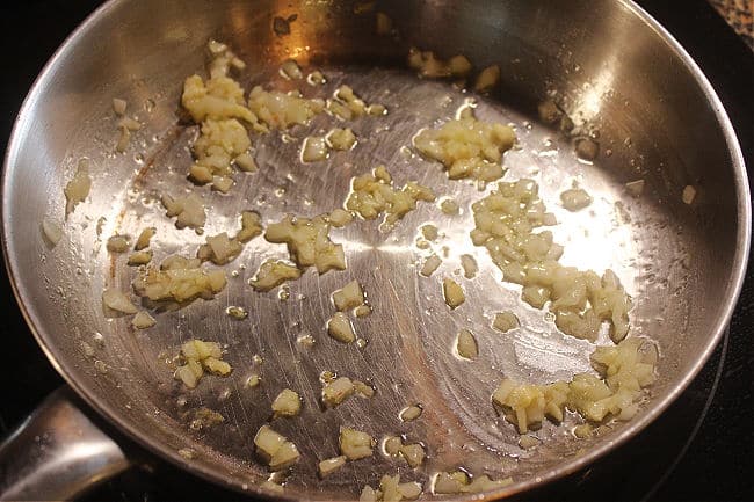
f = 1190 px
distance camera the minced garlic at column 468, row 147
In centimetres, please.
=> 40.5 cm.
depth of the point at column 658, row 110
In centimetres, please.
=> I'd say 40.3 cm.
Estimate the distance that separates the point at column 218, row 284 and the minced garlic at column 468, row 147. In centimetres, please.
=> Close to 9.7 cm.
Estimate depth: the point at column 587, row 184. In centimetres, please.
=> I'd say 40.5 cm.
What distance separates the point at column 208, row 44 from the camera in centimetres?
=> Looks like 42.2 cm.
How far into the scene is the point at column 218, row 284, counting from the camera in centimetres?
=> That's 37.6 cm.
